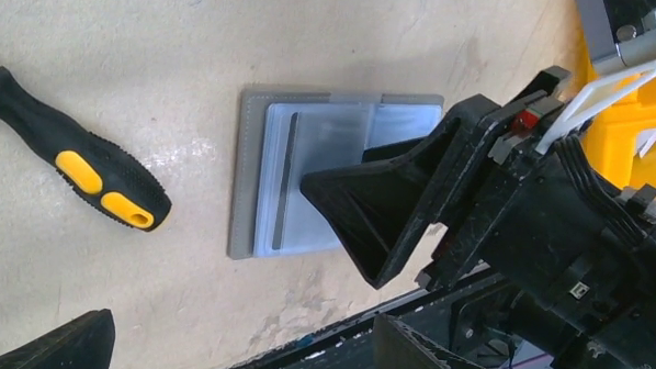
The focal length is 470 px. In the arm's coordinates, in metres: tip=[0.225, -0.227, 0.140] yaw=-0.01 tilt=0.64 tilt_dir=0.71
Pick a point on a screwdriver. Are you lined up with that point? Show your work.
Screwdriver: at (109, 177)
Where the gripper would land if lowered vertically: (144, 214)
Offset right in the image ≈ -0.015 m
Offset up in the image ≈ 0.021 m
Image right, in the arm's axes = (cos(yaw), sin(yaw)) = (cos(-0.01), sin(-0.01)) = (1.000, -0.010)
Image up, in the arm's axes = (-sin(yaw), cos(yaw)) = (0.010, 1.000)
Move = offset right × image right + offset up × image up = -0.015 × (1.000, -0.010) + 0.021 × (0.010, 1.000) = (-0.015, 0.021) m
Target = tip + move = (0.225, -0.227) + (-0.015, 0.021) = (0.210, -0.206) m
Length of the move = √((-0.015)² + 0.021²) = 0.026 m
Lined up (within 0.02 m)? 0.026 ≥ 0.02, so no
